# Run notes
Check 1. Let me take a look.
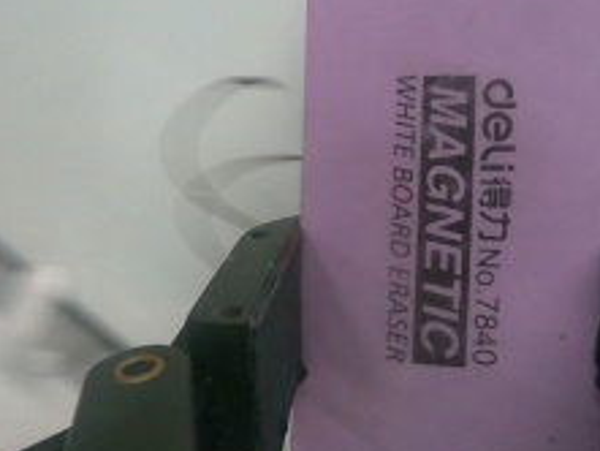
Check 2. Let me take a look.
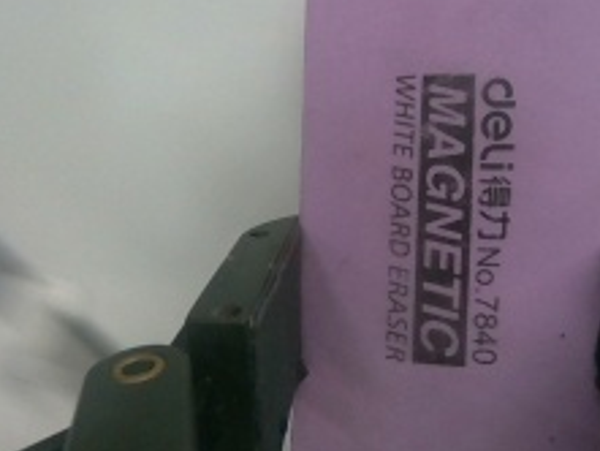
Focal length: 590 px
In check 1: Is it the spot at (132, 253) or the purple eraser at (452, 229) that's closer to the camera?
The purple eraser at (452, 229).

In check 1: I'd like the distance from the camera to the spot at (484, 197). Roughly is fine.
3 inches.

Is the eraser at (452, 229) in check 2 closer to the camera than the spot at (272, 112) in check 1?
Yes.

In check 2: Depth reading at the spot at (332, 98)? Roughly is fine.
3 inches.

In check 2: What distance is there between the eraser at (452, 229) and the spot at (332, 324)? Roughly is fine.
1 inch.

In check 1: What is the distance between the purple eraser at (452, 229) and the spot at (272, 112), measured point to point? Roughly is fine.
3 inches.

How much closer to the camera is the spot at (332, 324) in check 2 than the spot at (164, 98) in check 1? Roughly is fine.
3 inches.

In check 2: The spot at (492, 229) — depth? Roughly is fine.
3 inches.

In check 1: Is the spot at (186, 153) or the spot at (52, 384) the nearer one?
The spot at (186, 153).

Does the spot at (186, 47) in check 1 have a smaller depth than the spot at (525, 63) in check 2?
No.

